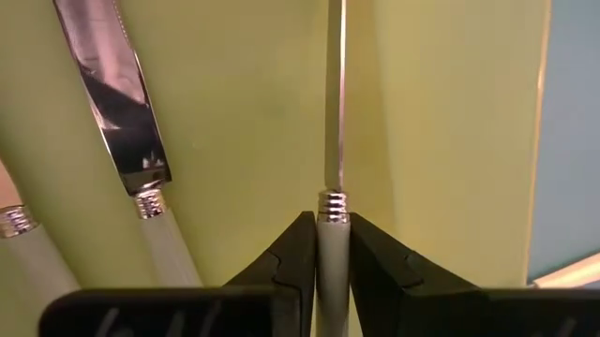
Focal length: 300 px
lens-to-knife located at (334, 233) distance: 8.7 centimetres
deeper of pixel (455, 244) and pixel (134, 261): pixel (455, 244)
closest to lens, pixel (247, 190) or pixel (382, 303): pixel (382, 303)
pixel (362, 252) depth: 8.2 centimetres
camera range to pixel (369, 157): 14.9 centimetres
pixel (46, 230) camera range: 12.3 centimetres
